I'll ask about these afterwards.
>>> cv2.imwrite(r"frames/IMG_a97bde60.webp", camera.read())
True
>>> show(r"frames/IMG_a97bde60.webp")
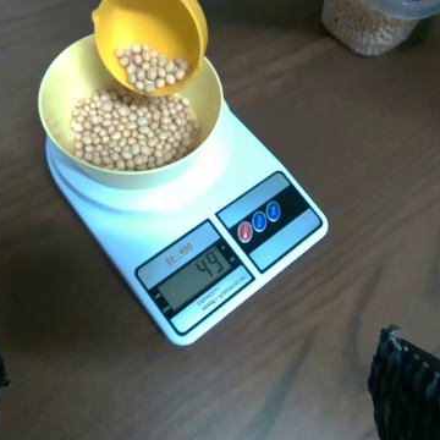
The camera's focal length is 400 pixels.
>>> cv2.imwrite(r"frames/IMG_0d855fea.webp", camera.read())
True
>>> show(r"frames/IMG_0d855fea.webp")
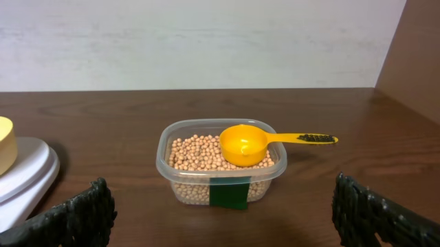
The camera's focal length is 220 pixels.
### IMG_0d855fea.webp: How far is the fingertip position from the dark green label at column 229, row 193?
The fingertips are 185 mm from the dark green label at column 229, row 193.

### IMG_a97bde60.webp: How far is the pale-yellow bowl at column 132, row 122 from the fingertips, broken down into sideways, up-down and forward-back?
I'd say 42 mm left, 9 mm up and 219 mm forward.

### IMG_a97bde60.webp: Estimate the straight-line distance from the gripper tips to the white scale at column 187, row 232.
I'd put it at 192 mm.

